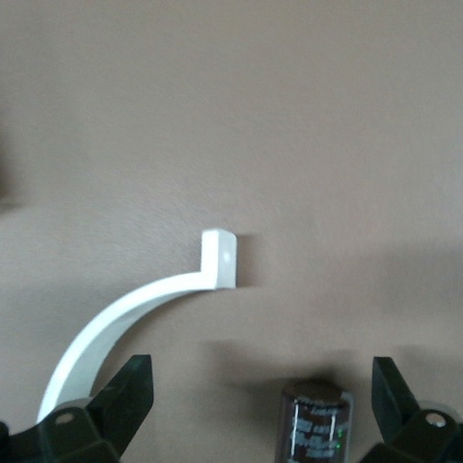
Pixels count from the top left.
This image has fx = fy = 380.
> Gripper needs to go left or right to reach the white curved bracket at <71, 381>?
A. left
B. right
A
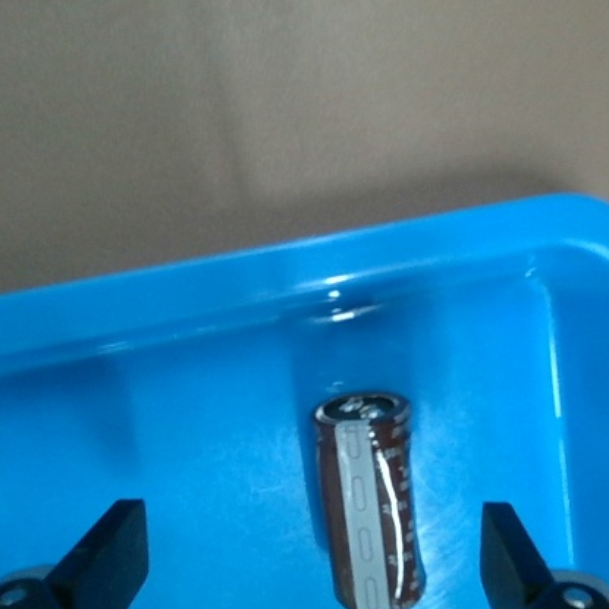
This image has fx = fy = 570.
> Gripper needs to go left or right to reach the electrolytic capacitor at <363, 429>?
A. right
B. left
A
